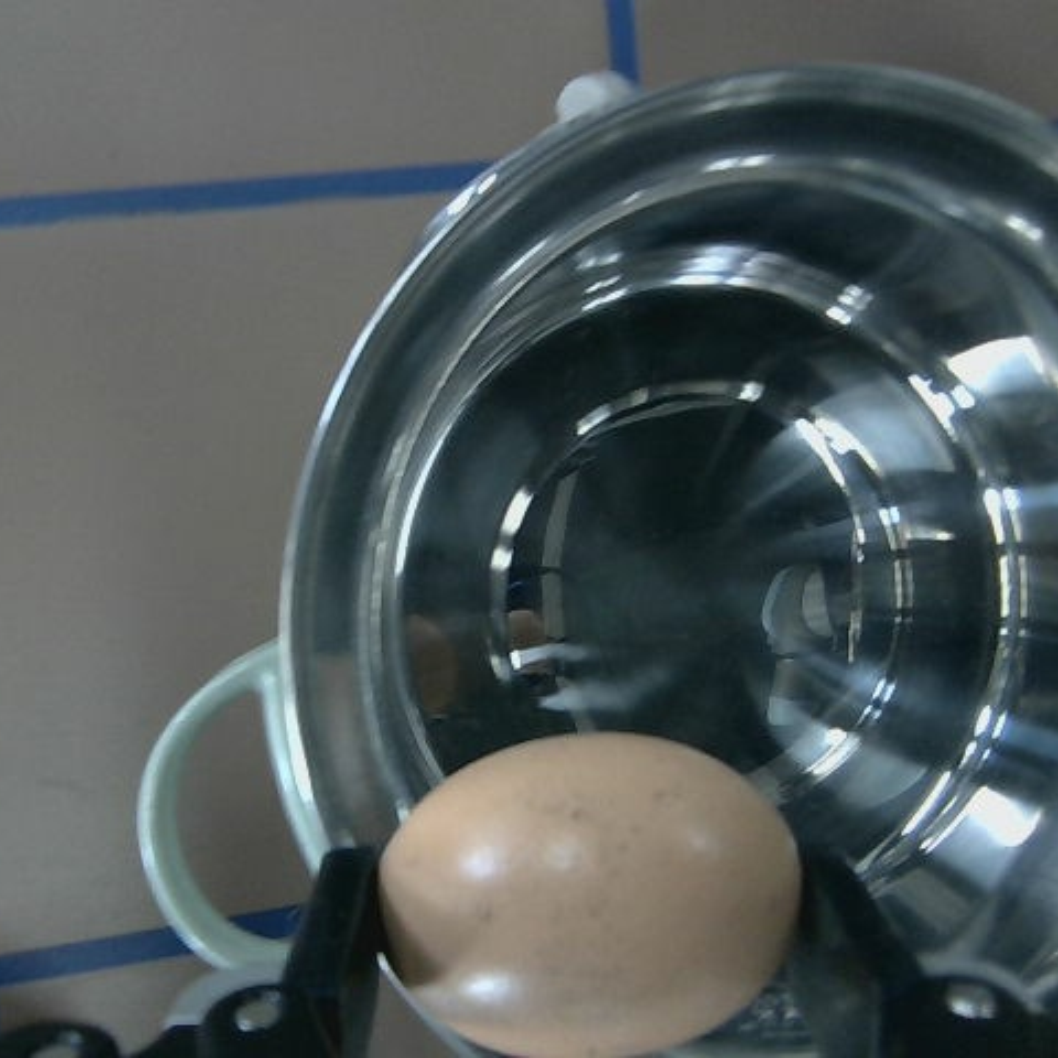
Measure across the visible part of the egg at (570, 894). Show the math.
Actual size ≈ 5.8 cm
Opposite edges: (380, 894), (799, 894)
Apparent size = 799 - 380 = 419 px
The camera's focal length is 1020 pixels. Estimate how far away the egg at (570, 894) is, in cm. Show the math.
Depth = focal length * actual size / apparent size = 1020 * 5.8 / 419 = 14.1 cm
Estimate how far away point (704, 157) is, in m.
0.23
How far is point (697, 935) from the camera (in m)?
0.13
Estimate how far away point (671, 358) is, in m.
0.30
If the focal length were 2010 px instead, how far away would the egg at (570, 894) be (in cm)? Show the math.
Depth = focal length * actual size / apparent size = 2010 * 5.8 / 419 = 27.8 cm
